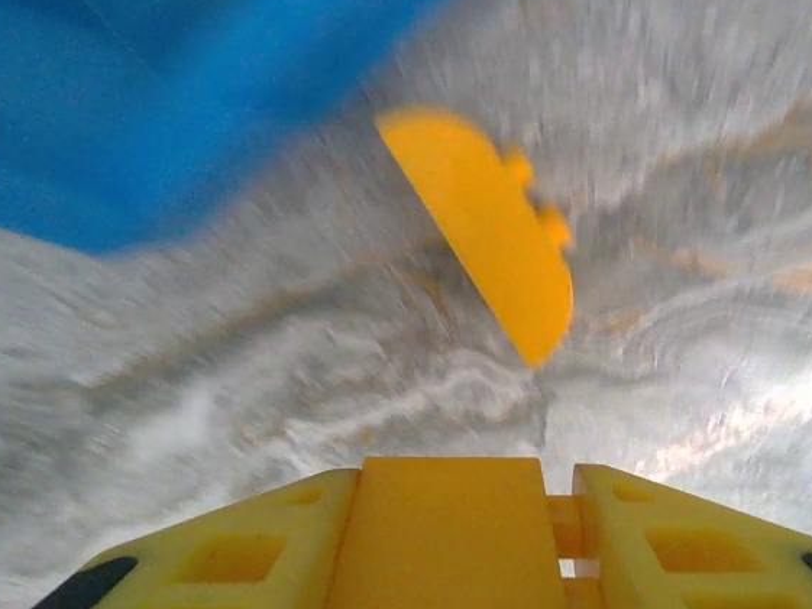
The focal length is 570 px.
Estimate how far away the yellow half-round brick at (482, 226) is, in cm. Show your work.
True span ≈ 2.0 cm
Endpoints: (450, 247), (529, 196)
Span in the image = sqrt((529 - 450)^2 + (247 - 196)^2) = 94 px
Depth = focal length * true span / span in the image = 570 * 2.0 / 94 = 12.1 cm
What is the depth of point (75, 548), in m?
0.19
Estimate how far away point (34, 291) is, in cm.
17.3
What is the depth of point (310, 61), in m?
0.11
